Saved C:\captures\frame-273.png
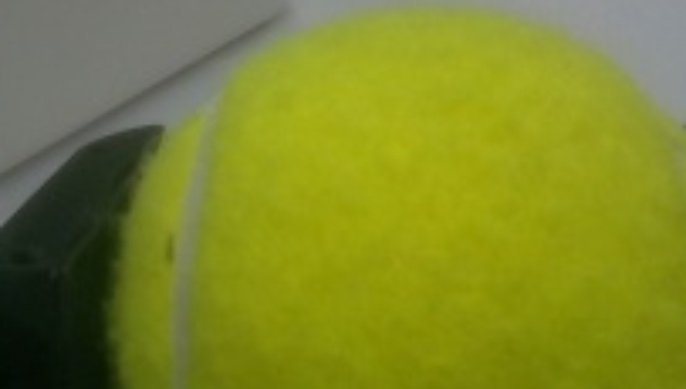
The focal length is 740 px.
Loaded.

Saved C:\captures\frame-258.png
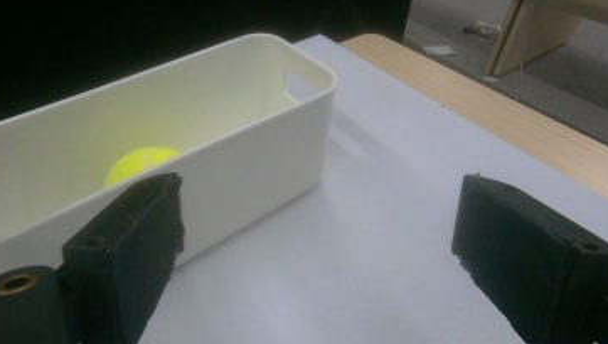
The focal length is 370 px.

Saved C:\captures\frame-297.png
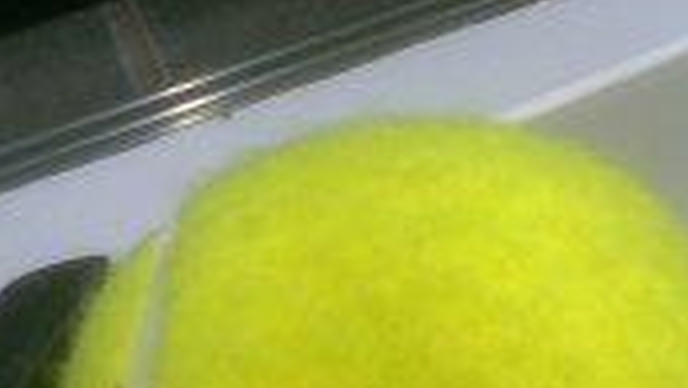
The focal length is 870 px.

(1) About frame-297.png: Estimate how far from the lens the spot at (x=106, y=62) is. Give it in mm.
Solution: Approx. 1271 mm
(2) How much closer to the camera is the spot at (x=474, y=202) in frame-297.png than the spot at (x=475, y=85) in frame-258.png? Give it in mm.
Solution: 383 mm
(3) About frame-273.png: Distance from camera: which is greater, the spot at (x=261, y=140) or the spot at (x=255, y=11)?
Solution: The spot at (x=255, y=11)
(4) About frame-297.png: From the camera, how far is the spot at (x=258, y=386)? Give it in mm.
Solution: Approx. 60 mm
